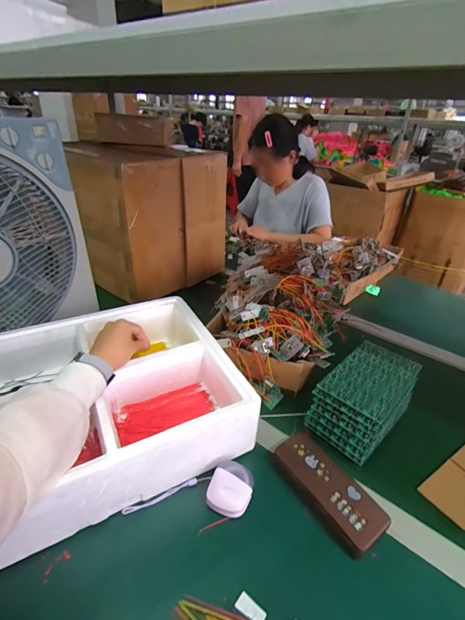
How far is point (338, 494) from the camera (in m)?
0.421
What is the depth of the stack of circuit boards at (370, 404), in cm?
54.9
